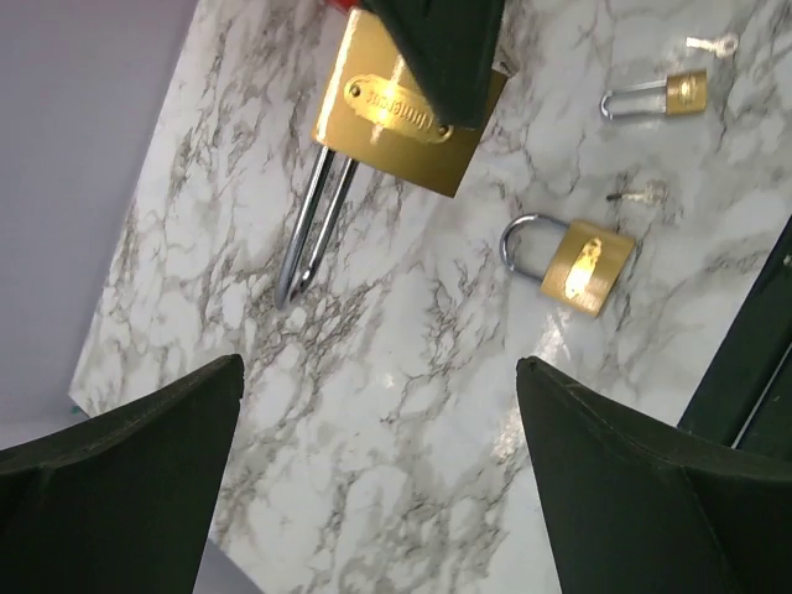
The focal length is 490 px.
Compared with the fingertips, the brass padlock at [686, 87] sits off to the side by 0.221 m right.
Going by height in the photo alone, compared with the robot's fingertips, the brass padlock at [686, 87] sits higher.
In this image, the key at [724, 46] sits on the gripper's right.
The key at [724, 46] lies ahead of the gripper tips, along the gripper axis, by 0.294 m.
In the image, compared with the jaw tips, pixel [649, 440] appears lower.
